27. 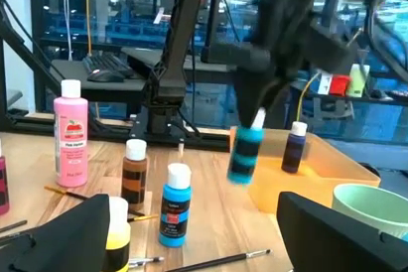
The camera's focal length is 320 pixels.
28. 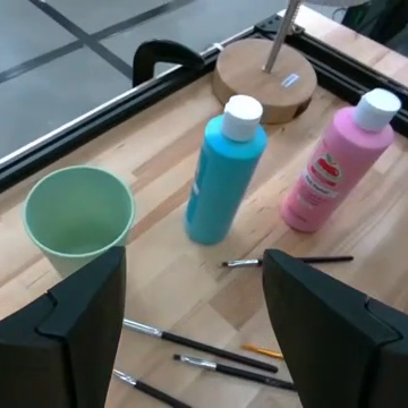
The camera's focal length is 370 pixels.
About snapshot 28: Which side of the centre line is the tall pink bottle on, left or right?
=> right
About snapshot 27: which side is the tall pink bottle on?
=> left
